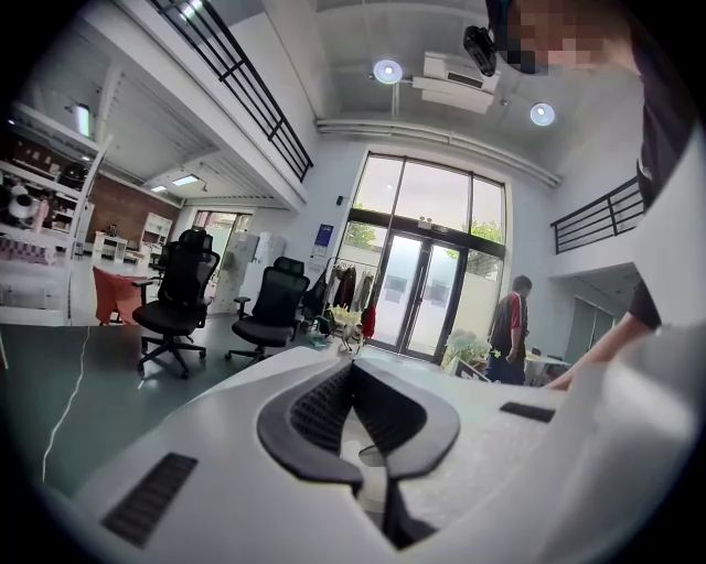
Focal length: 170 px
The estimated depth of the surface at column 203, row 285 from the camera is 4.1 ft.
The surface at column 414, row 150 appears at a camera distance of 10.8 ft.
In camera coordinates, the surface at column 429, row 285 has a depth of 10.5 ft.
The camera sees the surface at column 462, row 255 at a depth of 10.3 ft.
